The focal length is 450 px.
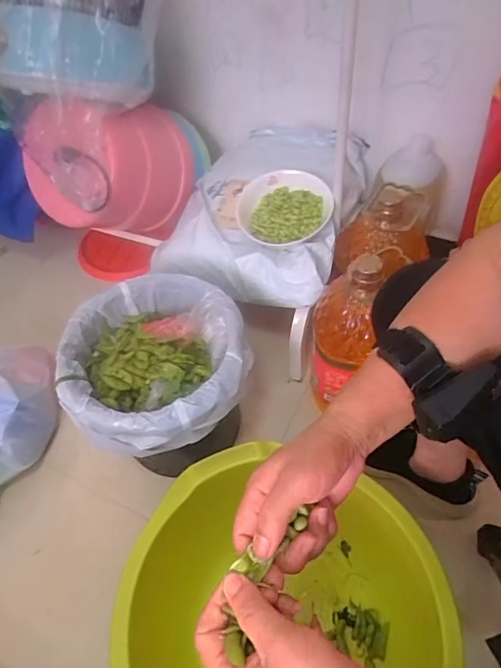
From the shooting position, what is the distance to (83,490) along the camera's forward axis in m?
0.854

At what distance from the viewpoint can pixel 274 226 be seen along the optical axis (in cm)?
85.9

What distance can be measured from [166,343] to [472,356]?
1.506ft

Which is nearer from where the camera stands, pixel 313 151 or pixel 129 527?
pixel 129 527

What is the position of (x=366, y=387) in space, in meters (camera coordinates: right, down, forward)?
(0.091, 0.042, 0.355)

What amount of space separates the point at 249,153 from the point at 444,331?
0.859 meters

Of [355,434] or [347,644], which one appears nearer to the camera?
[355,434]

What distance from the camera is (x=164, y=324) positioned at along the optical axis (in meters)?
0.736

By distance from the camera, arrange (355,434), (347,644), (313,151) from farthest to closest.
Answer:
(313,151), (347,644), (355,434)

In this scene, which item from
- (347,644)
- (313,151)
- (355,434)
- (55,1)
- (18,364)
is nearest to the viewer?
(355,434)

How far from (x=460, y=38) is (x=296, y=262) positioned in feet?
1.722

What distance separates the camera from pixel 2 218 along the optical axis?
106.9cm

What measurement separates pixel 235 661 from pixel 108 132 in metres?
0.866

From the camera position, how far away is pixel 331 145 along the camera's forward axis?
102.7 centimetres

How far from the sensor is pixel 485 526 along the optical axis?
2.415ft

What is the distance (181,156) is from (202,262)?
33.0cm

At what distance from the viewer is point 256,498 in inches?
13.07

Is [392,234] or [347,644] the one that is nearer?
[347,644]

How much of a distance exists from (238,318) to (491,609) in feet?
1.939

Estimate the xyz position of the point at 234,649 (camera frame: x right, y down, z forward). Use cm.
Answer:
(-0.9, 19.1, 27.4)

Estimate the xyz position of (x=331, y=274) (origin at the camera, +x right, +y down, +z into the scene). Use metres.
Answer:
(0.151, -0.111, 0.852)

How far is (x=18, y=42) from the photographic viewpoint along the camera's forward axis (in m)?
0.759

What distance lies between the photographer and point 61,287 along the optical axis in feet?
4.267
